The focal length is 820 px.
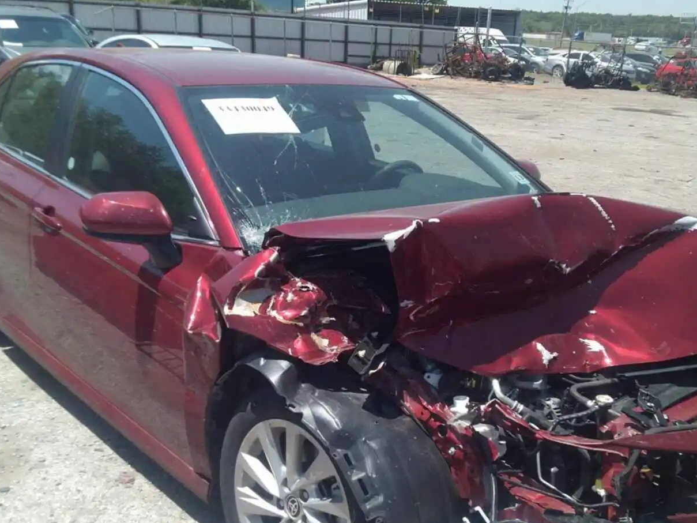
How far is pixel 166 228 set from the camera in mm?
2830

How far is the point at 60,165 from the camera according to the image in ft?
12.1

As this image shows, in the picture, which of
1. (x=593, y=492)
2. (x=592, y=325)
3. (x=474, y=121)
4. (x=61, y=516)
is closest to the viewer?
(x=593, y=492)

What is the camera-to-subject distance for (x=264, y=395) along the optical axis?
8.33 feet

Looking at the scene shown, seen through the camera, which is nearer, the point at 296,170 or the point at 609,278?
the point at 609,278

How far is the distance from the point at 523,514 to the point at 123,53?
2833 millimetres

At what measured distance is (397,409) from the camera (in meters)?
2.33

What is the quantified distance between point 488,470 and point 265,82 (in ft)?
6.66

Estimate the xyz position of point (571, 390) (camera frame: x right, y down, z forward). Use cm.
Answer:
(62, 36, 224)

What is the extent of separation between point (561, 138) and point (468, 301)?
1360 cm

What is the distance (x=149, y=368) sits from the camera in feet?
10.0

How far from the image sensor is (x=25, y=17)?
541 inches

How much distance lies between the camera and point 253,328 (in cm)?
249

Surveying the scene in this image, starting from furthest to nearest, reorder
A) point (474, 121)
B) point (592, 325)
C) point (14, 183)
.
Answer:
point (474, 121), point (14, 183), point (592, 325)

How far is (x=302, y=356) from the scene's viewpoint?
2386 mm

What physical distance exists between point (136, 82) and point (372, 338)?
63.1 inches

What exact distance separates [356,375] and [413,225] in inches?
19.1

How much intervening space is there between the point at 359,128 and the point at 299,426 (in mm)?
1649

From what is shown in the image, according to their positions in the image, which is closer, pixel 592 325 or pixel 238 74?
pixel 592 325

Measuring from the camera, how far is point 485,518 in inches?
82.5

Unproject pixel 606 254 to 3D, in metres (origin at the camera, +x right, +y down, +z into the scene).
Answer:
(0.85, -0.02, 2.67)

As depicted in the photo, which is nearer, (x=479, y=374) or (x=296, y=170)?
(x=479, y=374)

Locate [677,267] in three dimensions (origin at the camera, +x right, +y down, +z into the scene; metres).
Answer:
(1.07, 0.02, 2.62)
